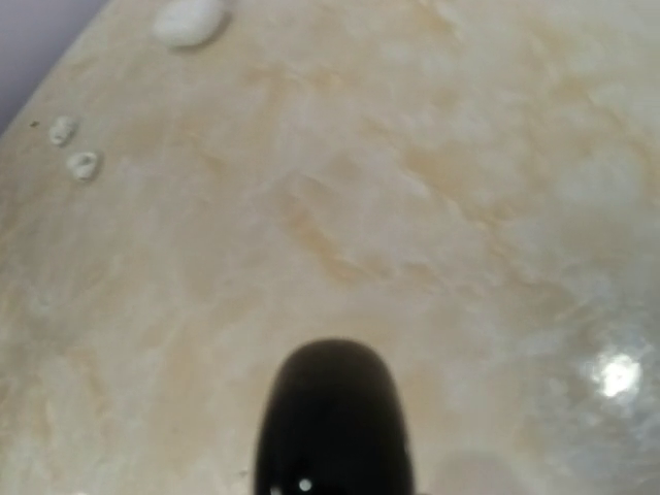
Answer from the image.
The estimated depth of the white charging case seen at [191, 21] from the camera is 13.2 in.
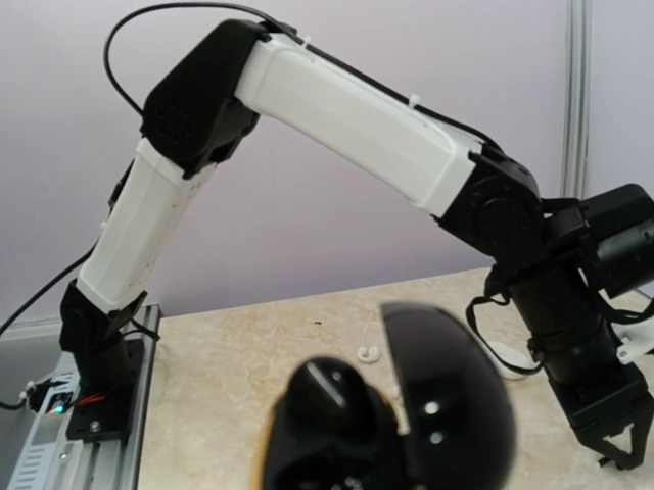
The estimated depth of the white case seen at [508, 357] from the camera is 23.6 in.
